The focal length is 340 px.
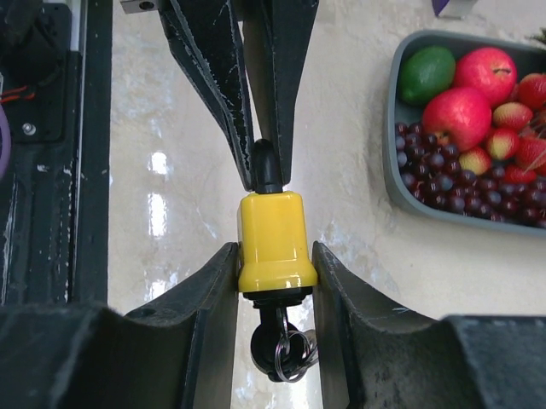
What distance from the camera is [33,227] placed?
37.6cm

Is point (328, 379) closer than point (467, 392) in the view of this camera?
No

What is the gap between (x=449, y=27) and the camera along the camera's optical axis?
0.515m

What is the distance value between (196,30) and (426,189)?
0.345 m

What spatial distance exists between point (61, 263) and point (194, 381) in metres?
0.380

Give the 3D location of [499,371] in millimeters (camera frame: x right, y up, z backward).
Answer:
(20, -15, -31)

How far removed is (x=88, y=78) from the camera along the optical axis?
435 mm

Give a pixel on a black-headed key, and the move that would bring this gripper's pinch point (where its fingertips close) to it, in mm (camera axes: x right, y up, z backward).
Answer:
[273,340], offset (-1, -31, 24)

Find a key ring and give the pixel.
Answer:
(293, 358)

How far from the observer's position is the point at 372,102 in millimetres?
467

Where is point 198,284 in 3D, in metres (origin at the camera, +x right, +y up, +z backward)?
(-0.023, -0.021, -0.096)

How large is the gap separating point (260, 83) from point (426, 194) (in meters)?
0.317

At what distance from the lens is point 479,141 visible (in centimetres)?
41.0

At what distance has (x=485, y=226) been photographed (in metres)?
0.370

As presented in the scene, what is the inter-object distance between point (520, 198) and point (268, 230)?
424 millimetres

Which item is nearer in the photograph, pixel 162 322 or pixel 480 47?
pixel 162 322

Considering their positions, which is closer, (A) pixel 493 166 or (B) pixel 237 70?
(B) pixel 237 70

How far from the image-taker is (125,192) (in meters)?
0.401

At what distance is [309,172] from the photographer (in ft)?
1.417
